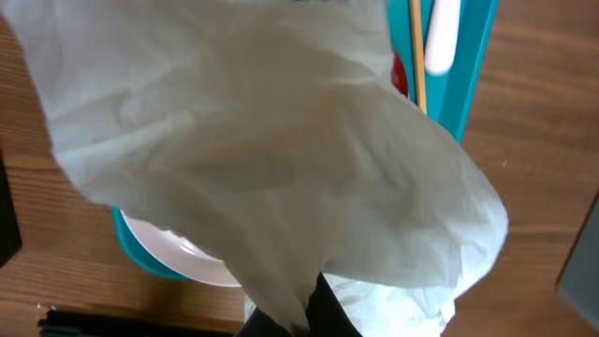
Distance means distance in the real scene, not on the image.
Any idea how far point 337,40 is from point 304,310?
Estimated: 0.181m.
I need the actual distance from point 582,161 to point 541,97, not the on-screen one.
Roughly 0.075m.
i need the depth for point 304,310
It's 0.067m away.
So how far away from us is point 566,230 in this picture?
It's about 0.291m away.
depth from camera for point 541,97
0.243m.
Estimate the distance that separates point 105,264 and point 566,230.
approx 0.480m
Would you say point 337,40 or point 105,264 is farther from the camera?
Point 105,264 is deeper.
